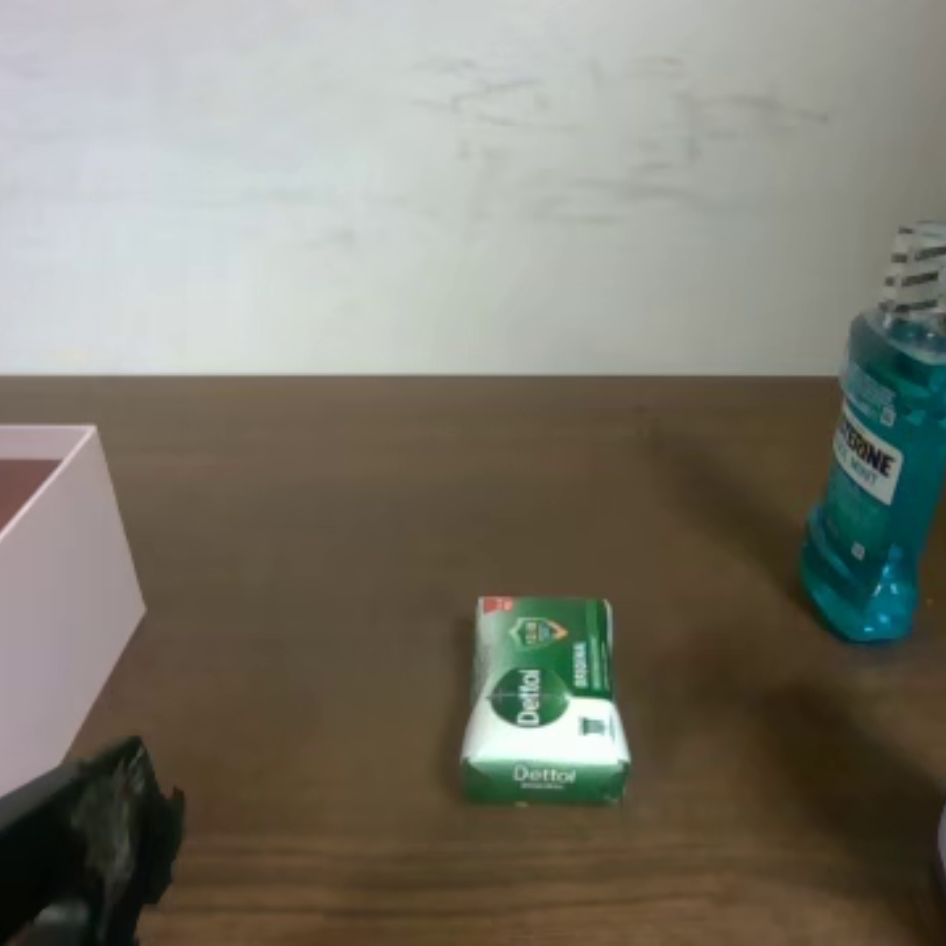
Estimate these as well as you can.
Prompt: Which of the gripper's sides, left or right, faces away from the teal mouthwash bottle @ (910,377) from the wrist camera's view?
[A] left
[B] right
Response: A

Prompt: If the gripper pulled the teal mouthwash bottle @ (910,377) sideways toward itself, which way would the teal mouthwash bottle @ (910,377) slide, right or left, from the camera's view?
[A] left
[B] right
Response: A

